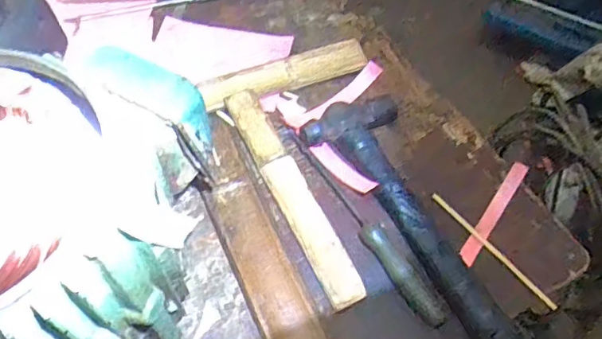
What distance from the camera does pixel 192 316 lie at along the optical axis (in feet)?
1.499

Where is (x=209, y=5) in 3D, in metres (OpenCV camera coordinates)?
(-0.114, -0.204, 0.650)

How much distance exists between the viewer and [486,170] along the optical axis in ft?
1.732

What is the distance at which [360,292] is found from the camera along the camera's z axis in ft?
1.491

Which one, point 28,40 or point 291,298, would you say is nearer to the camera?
point 291,298

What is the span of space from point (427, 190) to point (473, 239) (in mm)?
64

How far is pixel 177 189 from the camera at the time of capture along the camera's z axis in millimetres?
401

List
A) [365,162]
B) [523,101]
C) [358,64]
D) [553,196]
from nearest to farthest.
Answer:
[365,162] → [358,64] → [553,196] → [523,101]

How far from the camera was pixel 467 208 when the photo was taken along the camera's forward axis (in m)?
0.509

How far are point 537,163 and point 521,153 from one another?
62mm

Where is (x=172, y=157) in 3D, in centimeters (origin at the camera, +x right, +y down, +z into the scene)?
(-9.1, -0.9, 37.3)

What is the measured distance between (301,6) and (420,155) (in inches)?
10.15

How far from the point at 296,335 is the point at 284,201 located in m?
0.126

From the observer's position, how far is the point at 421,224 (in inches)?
18.56

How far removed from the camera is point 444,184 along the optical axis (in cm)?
51.7

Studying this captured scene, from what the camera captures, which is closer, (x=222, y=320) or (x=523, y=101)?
(x=222, y=320)

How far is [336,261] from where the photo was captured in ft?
1.531

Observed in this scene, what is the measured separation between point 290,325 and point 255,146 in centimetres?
18.2

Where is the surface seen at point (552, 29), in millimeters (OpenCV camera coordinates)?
(629, -350, 1314)

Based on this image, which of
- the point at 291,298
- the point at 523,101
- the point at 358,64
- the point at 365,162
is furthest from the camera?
the point at 523,101

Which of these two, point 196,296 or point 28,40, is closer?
point 196,296

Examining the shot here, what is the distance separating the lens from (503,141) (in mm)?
1301

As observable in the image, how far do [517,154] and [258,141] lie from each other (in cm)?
91.8
